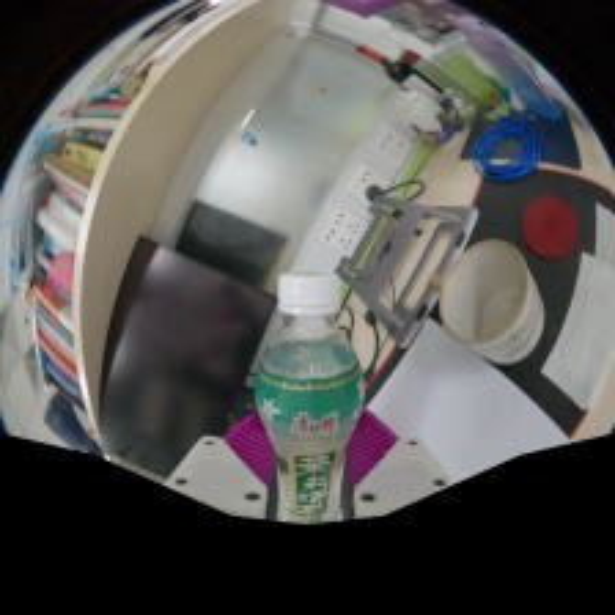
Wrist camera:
Q: what is distance of point x=146, y=155 to the camera
Options: 0.13 metres | 0.07 metres | 0.24 metres
A: 0.24 metres
Q: Give me the depth of the desk seen at x=437, y=196.
Options: 0.78 metres | 0.17 metres | 1.71 metres | 0.36 metres
A: 0.36 metres
Q: How much distance separates the camera from point x=479, y=149?
Options: 0.46 metres | 0.26 metres
A: 0.26 metres
Q: I'd like the distance from the camera to the white bowl seen at x=498, y=295.
Options: 0.10 metres | 0.33 metres | 0.18 metres
A: 0.18 metres
Q: Between point x=506, y=361 and point x=149, y=374, which is nearer the lens?
Options: point x=506, y=361 | point x=149, y=374
A: point x=506, y=361
